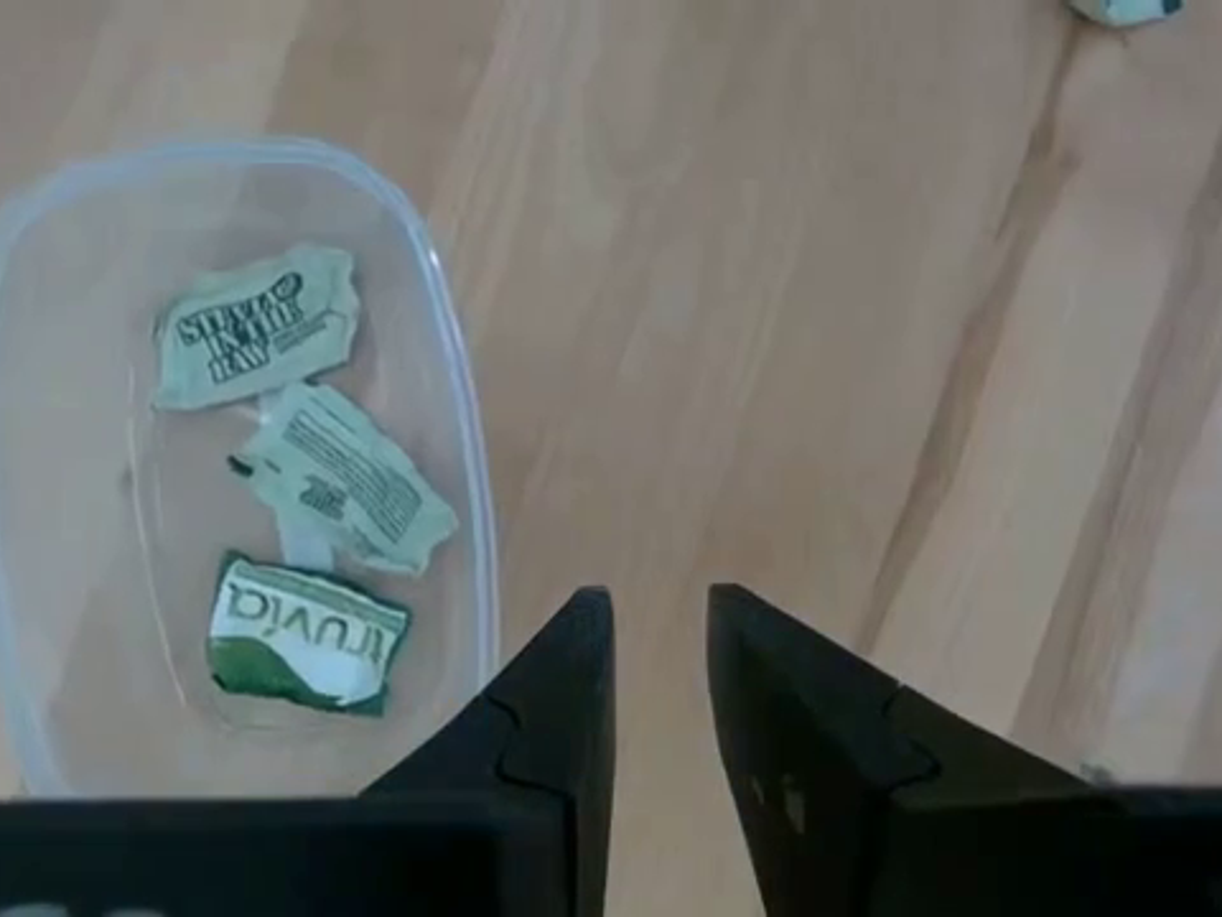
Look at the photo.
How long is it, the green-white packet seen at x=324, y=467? 5.1 centimeters
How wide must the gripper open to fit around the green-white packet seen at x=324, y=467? 2.8 centimeters
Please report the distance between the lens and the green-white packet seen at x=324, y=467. 20.3 centimeters
